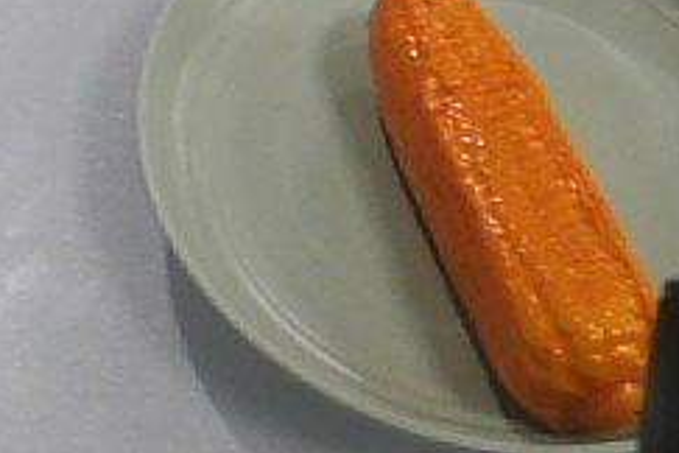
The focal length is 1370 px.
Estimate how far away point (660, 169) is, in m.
0.384
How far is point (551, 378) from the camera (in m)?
0.312
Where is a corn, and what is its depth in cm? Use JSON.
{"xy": [546, 272], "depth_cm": 32.1}
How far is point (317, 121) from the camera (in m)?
0.389
